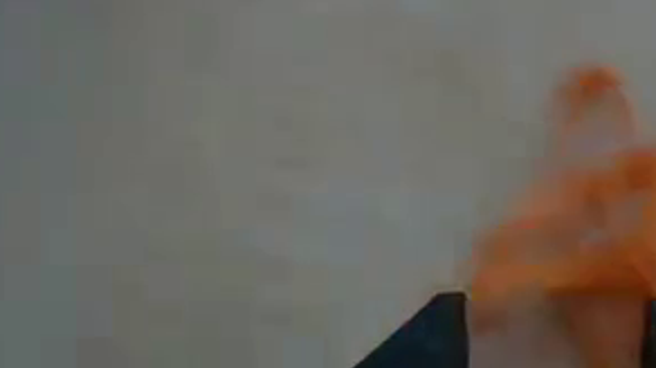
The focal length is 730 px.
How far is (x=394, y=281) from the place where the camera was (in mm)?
135

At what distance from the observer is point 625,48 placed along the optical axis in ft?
0.539

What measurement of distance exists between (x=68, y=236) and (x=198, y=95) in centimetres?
4.1

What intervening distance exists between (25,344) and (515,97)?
106mm

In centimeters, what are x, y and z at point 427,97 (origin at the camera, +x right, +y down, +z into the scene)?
(2.2, -1.9, 16.1)

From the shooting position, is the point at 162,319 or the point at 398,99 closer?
the point at 162,319

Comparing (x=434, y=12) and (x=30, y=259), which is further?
(x=434, y=12)

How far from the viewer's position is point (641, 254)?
0.123 meters

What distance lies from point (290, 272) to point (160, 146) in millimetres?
42

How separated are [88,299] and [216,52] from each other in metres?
0.064

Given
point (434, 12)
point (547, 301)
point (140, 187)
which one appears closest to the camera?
point (547, 301)

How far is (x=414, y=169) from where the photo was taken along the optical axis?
14.9cm

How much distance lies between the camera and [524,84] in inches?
6.32

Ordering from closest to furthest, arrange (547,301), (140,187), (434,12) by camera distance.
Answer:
(547,301), (140,187), (434,12)

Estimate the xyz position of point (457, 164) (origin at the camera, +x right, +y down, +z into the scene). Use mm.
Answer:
(27, -4, 149)

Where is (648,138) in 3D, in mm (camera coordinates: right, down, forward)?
(68, -10, 147)

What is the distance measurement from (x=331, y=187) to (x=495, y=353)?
4.8cm

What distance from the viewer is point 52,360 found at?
0.134 metres

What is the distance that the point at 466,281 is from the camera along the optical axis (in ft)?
0.435

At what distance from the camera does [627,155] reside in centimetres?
14.1

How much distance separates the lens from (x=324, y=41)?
175 millimetres

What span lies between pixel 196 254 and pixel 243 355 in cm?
2.3

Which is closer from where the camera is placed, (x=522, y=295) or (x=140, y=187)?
(x=522, y=295)
